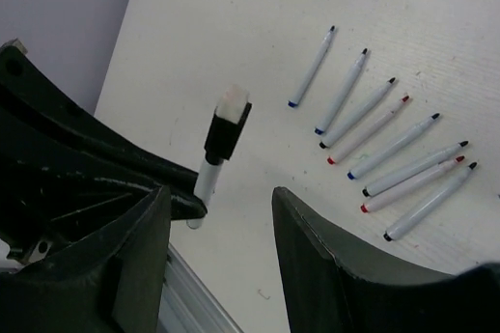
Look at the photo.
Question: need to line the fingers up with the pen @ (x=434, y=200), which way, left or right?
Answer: right

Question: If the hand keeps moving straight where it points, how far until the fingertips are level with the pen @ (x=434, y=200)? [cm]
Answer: 5.7 centimeters

